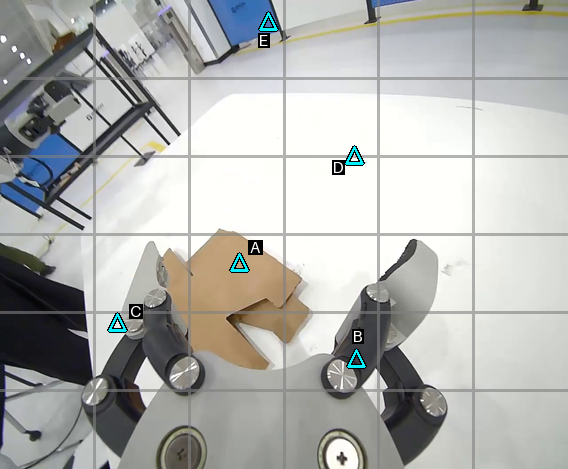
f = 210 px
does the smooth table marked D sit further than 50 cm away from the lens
no
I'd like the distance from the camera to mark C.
31.1 cm
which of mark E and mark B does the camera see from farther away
mark E
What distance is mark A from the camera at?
27.0 cm
